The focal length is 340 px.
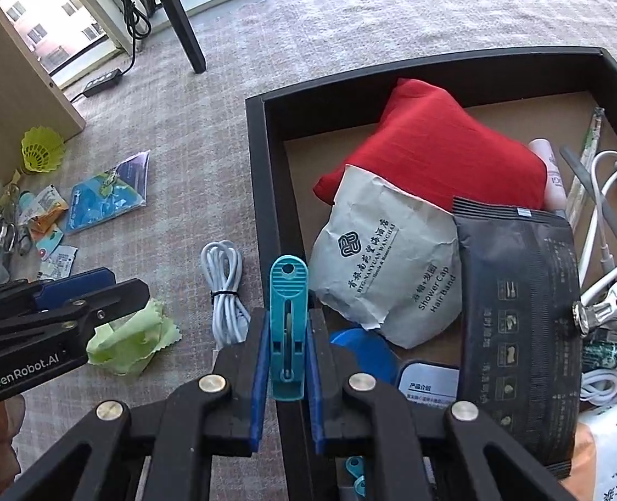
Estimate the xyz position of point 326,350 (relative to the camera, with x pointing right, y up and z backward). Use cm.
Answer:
(0.6, -2.9, -9.6)

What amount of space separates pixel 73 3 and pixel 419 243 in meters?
0.50

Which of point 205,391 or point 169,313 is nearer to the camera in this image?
point 205,391

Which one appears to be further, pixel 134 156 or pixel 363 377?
pixel 134 156

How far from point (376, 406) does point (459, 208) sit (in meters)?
0.12

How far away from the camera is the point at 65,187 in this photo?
0.30 m

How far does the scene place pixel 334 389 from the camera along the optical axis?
3.14 inches

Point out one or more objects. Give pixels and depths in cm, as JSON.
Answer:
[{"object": "black tray", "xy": [258, 172], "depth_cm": 18.8}, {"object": "dark packet", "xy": [522, 303], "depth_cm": 13.1}, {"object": "teal clothes peg", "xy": [287, 303], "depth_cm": 10.8}, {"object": "white shower-cap packet", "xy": [384, 271], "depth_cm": 16.7}, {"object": "red pouch", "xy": [434, 161], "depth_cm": 17.0}]

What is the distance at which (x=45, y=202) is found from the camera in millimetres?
283

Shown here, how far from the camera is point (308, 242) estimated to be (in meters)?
0.22

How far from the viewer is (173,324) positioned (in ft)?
0.73

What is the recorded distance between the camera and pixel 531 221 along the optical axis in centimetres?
15.2

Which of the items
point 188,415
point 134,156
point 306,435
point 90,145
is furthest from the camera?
point 90,145

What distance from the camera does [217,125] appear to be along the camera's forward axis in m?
0.27

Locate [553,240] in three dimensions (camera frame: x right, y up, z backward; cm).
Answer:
(13.0, 0.3, -14.4)

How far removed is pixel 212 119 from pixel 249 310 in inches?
6.73

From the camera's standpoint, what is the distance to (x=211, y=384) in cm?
7.7

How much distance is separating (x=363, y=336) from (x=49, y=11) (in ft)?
1.83
